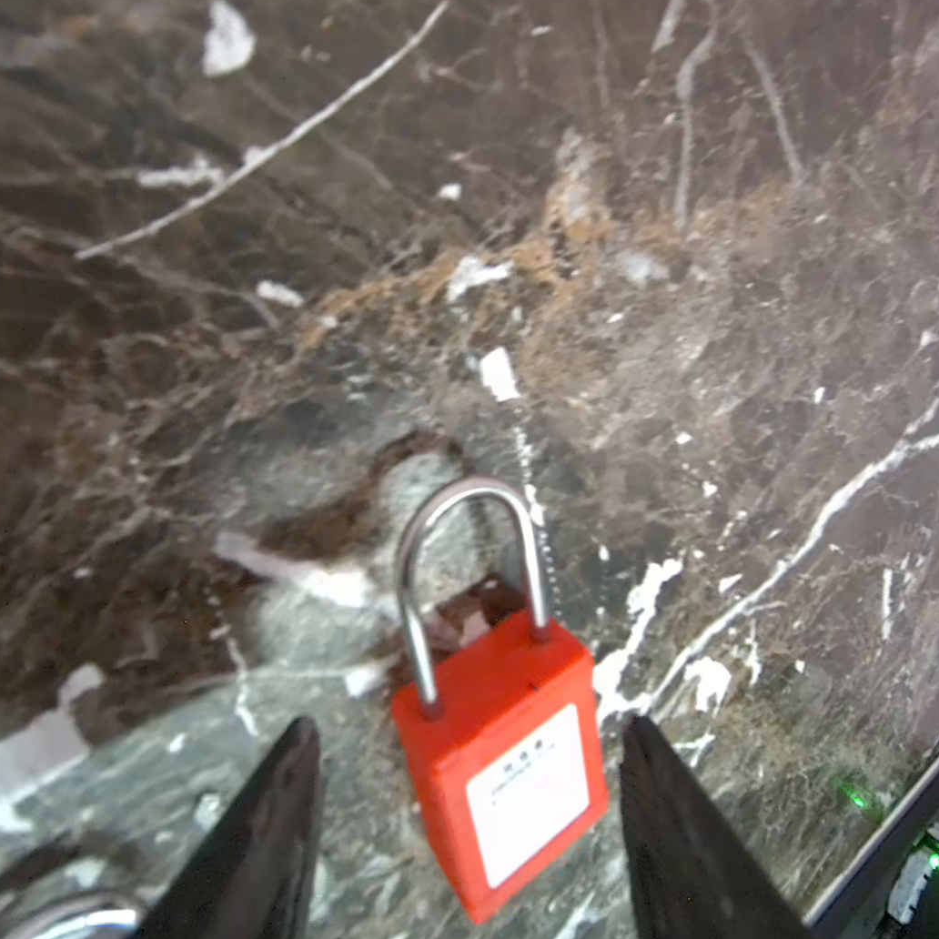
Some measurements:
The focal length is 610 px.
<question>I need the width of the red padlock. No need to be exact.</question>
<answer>~4 cm.</answer>
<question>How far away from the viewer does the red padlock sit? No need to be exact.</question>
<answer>~12 cm.</answer>
